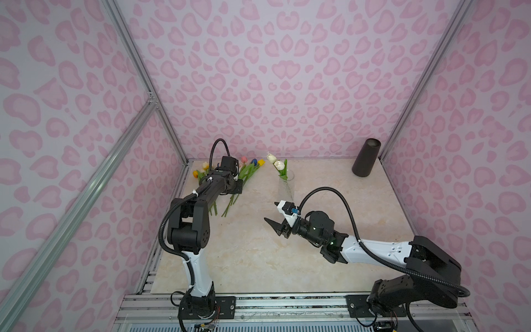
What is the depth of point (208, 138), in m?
1.143
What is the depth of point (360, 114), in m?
1.052
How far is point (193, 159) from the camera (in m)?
1.258
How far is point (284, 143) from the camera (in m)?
1.175
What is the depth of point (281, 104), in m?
0.998
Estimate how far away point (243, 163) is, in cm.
112.9
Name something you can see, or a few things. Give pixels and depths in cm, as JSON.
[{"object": "black tapered vase", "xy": [365, 161], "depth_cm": 107.9}, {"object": "diagonal aluminium frame bar", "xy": [123, 139], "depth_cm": 74.6}, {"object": "yellow tulip", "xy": [260, 163], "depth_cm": 117.7}]
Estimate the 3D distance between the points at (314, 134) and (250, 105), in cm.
38.2
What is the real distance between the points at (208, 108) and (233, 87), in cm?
17.0
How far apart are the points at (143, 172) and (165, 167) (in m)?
0.181
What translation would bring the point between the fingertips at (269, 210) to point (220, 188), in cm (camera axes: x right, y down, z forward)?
-16.2, -8.3, -5.9
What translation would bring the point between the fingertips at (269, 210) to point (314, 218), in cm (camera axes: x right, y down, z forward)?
13.4, -0.1, -14.2
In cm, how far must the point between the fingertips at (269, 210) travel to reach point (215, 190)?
21.0
